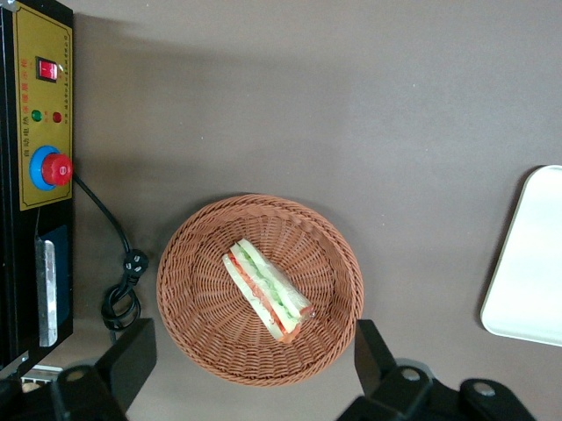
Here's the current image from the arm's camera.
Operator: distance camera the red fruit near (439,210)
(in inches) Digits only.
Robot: no red fruit in view
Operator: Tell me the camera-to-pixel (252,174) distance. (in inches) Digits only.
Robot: 19.5
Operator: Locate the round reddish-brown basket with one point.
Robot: (189,263)
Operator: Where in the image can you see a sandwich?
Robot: (266,289)
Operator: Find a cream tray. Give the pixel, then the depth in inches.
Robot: (531,263), 19.8 inches
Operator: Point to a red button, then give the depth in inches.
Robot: (44,167), 16.9 inches
